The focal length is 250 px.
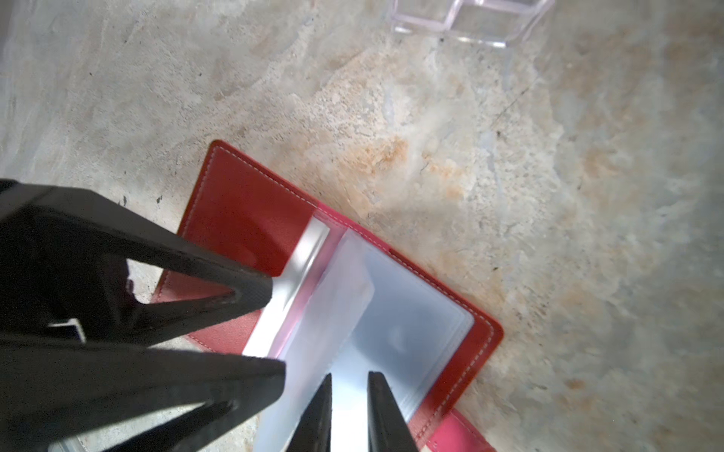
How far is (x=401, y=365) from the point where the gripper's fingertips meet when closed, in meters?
0.038

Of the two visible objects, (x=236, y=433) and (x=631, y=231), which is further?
(x=236, y=433)

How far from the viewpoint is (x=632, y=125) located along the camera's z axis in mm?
94

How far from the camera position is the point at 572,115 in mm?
101

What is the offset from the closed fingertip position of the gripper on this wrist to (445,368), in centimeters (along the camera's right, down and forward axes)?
(4.5, 0.3, 2.1)

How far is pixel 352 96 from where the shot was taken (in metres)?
0.138

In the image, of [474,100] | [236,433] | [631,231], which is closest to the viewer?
[631,231]

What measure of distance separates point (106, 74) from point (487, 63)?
32.2cm

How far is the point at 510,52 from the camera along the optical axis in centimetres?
10.9

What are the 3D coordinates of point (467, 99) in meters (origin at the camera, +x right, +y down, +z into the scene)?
(0.054, -0.062, 0.116)

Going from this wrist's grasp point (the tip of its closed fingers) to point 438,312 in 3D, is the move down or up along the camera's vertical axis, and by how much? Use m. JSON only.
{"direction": "up", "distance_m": 0.021}

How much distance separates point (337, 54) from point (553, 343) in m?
0.168

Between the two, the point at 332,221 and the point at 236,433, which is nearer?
the point at 332,221

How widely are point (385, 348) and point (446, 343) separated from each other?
2.9cm

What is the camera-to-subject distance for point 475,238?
0.113 metres

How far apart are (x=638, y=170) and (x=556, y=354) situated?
70 mm

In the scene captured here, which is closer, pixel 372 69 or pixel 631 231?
pixel 631 231

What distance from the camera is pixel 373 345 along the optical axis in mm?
126

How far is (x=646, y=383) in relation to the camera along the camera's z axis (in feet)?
0.296

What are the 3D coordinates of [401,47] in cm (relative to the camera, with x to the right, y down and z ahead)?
(2.6, -9.3, 12.8)

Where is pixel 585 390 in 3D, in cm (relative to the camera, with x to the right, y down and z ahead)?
(9.1, 5.2, 9.7)

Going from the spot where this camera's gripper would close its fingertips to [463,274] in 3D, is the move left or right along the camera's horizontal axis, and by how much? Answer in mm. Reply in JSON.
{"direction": "right", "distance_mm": 53}

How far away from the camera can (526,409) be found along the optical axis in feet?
0.341

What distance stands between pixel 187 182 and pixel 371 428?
19.5cm

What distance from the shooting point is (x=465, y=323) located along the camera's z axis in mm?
113

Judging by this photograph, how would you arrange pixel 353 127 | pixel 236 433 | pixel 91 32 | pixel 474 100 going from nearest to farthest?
pixel 474 100, pixel 353 127, pixel 236 433, pixel 91 32

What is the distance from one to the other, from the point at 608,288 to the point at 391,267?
0.082 metres
